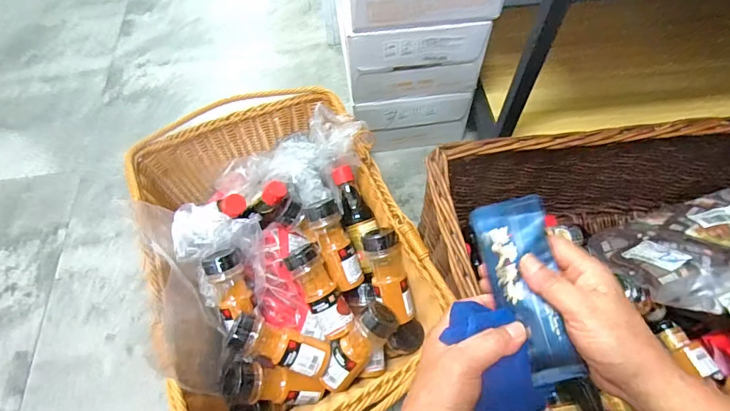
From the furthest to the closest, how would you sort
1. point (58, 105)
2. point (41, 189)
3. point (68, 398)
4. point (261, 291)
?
point (58, 105)
point (41, 189)
point (68, 398)
point (261, 291)

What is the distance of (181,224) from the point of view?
56.5 cm

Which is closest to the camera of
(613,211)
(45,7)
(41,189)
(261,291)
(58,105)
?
(261,291)

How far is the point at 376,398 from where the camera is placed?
470 millimetres

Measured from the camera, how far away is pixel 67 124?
99.7 cm

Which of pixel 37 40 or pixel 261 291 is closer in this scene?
pixel 261 291

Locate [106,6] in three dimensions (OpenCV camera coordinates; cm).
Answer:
(-72.6, -55.9, 119.4)

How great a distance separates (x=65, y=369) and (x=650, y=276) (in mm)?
950

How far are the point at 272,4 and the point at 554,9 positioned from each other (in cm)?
87.1

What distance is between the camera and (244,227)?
0.560 m

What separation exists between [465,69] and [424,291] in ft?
1.327

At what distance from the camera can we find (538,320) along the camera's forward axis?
1.070ft

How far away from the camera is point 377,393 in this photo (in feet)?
1.555

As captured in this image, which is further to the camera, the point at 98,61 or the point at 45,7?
the point at 45,7

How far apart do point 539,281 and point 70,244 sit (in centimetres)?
88.1

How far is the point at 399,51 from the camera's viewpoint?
0.703m

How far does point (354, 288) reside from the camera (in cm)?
59.2

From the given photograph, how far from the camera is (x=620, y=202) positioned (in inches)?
31.23

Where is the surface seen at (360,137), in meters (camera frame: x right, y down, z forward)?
(-0.007, -0.099, 0.616)

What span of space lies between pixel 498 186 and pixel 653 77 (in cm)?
54.0

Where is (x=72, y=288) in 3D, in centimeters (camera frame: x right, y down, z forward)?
(-55.0, 15.5, 79.7)

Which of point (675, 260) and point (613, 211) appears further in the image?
point (613, 211)

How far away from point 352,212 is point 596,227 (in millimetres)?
507
